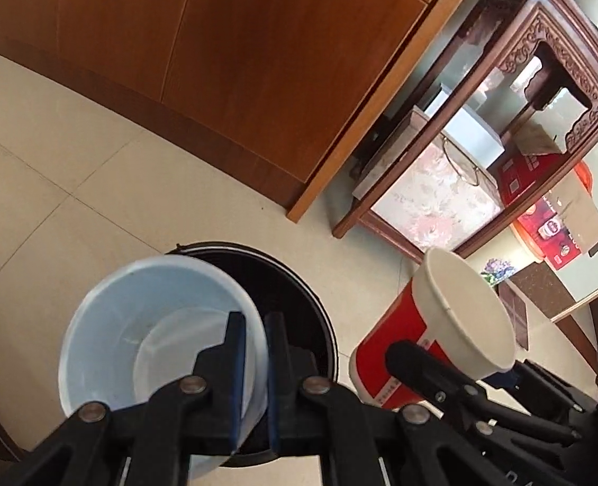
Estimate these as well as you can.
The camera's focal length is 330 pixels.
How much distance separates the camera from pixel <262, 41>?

0.490 meters.

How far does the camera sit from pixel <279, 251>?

0.705 meters.

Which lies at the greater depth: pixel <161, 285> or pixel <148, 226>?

Pixel <148, 226>.

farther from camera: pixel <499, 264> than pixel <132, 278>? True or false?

True.

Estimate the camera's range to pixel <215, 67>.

0.547 meters.

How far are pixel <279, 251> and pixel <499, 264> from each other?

0.668 meters.

